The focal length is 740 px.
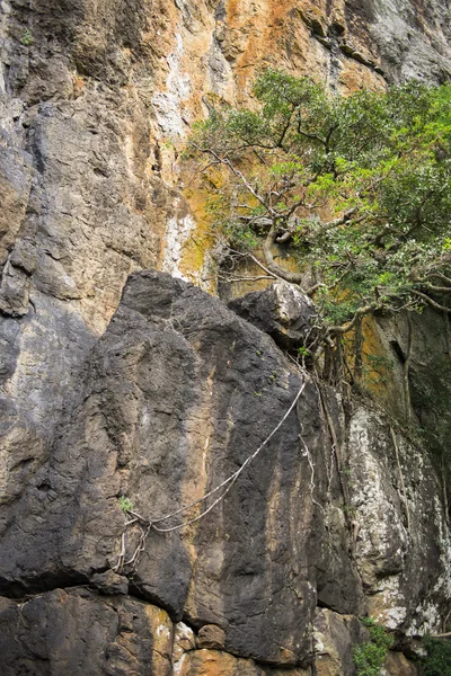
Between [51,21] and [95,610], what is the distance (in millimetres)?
8241

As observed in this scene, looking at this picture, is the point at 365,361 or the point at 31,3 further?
the point at 365,361

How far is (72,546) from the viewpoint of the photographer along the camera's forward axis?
6758 mm

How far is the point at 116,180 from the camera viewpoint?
10266 millimetres

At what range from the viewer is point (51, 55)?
1066 cm

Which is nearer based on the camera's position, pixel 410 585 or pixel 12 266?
pixel 12 266

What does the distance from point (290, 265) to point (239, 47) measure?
5186mm

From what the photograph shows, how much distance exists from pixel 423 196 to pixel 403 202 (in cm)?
32

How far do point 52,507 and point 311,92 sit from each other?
29.7 feet

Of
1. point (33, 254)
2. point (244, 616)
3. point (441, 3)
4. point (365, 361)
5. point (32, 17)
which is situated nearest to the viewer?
point (244, 616)

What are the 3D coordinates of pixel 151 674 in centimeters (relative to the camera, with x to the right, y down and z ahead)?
(-65, 296, 656)

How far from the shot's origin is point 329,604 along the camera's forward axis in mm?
8906

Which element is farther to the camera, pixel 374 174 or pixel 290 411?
pixel 374 174

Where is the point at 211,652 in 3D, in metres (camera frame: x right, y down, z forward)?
(-0.13, 3.01, 7.11)

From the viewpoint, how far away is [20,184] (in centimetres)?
898

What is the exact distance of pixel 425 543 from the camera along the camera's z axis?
10711 millimetres

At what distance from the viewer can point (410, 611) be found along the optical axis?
994 cm

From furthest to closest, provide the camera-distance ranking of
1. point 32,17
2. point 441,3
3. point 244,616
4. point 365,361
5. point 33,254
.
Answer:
point 441,3 → point 365,361 → point 32,17 → point 33,254 → point 244,616

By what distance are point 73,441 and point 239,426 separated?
1.81 meters

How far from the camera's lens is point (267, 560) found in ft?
25.1

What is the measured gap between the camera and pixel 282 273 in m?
12.1

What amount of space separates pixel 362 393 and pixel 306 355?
241 cm

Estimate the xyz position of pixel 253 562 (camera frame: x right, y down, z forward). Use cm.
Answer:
(28, 228, 754)
